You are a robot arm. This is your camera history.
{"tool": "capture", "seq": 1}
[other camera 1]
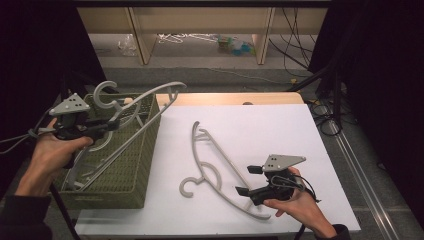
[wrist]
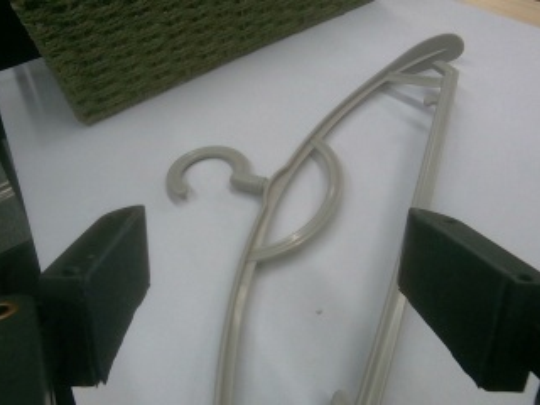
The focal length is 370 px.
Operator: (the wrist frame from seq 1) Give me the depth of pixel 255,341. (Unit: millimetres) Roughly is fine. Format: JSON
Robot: {"result_mm": 206}
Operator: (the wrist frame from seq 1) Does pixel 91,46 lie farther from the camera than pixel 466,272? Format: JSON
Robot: {"result": true}
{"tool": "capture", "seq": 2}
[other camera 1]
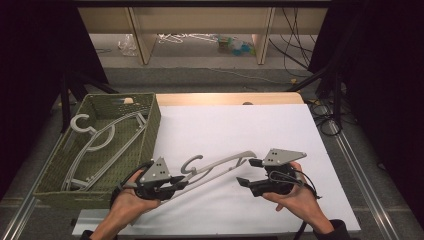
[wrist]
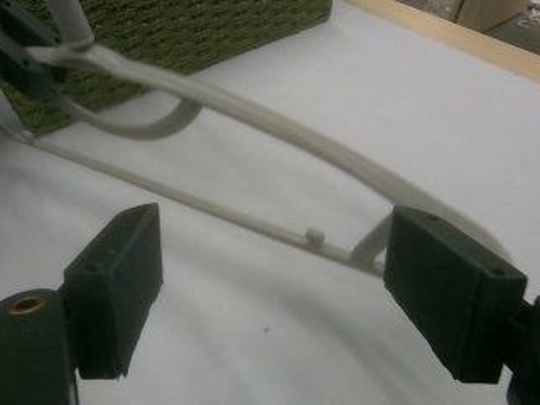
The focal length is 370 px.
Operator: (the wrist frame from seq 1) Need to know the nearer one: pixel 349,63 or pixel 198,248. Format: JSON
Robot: {"result": "pixel 198,248"}
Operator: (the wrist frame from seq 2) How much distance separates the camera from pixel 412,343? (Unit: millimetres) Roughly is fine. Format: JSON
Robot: {"result_mm": 216}
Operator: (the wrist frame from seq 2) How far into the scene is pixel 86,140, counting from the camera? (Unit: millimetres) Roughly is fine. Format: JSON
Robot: {"result_mm": 324}
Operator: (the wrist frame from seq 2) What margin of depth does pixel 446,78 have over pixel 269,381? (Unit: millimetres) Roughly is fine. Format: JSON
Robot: {"result_mm": 186}
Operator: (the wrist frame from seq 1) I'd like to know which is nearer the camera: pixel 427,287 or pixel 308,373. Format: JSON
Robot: {"result": "pixel 427,287"}
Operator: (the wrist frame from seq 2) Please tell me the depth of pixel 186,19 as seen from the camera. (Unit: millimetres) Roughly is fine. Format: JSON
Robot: {"result_mm": 351}
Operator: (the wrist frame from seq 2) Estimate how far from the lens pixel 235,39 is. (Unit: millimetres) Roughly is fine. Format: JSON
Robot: {"result_mm": 401}
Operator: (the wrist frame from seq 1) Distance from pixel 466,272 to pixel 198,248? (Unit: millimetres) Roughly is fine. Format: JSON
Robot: {"result_mm": 191}
